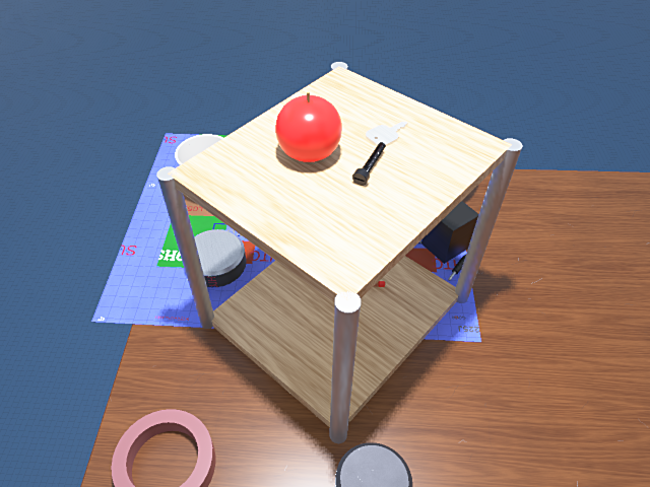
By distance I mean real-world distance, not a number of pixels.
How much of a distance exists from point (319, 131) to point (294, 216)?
0.263 ft

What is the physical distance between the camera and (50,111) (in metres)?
2.042

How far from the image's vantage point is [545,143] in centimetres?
192.5

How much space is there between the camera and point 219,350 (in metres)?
0.681

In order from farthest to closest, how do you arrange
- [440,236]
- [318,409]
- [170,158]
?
1. [170,158]
2. [440,236]
3. [318,409]

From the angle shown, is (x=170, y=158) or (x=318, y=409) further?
(x=170, y=158)

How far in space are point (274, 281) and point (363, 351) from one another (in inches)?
6.20

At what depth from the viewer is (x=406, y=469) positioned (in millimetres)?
470

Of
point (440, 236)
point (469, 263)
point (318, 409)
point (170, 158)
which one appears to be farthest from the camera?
point (170, 158)

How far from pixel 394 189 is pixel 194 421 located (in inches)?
13.27

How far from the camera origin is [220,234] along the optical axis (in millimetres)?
764

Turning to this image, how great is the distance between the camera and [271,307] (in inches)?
27.86

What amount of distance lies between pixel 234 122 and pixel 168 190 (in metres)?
1.548

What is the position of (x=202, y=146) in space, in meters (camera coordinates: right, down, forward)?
(-0.192, -0.152, 0.840)

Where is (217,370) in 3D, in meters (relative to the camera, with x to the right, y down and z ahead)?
(-0.132, 0.157, 0.662)

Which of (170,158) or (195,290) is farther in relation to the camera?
(170,158)

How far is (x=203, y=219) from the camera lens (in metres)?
0.832

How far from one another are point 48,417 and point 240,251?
82.4cm

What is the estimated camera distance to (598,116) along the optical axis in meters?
2.033

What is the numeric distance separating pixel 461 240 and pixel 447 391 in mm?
218

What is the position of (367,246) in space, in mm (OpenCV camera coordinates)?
(35, 2, 454)

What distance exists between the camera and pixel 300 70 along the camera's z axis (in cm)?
223.8
